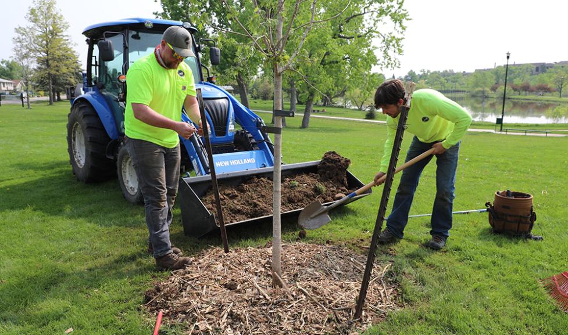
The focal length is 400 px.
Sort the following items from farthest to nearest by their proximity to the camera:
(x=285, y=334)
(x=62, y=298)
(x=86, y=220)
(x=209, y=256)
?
(x=86, y=220)
(x=209, y=256)
(x=62, y=298)
(x=285, y=334)

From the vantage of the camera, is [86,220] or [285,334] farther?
[86,220]

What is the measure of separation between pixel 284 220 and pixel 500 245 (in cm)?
241

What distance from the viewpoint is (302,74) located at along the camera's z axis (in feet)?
9.64

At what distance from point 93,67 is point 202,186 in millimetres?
3695

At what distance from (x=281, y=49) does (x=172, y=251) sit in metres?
2.12

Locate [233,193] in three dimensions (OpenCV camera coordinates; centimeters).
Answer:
(-59, 31, 465)

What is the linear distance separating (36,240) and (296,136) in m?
12.2

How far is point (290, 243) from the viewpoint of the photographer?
13.7 feet

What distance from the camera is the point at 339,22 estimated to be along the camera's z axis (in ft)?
71.9

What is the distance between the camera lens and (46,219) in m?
5.10

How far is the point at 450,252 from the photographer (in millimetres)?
4105

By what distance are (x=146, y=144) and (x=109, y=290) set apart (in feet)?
4.15

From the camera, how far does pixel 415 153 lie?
167 inches

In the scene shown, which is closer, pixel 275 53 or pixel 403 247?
pixel 275 53

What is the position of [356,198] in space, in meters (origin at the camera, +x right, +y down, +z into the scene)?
(0.88, 0.38, 4.83)

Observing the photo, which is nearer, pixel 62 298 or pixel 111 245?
pixel 62 298

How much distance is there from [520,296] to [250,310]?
87.6 inches

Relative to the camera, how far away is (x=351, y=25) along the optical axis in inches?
892

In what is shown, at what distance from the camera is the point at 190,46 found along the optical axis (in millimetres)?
3312

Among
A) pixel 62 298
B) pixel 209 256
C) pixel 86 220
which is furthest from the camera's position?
pixel 86 220

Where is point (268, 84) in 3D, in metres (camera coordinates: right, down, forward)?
(-1.88, -10.33, 49.16)

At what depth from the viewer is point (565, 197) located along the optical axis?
6320mm
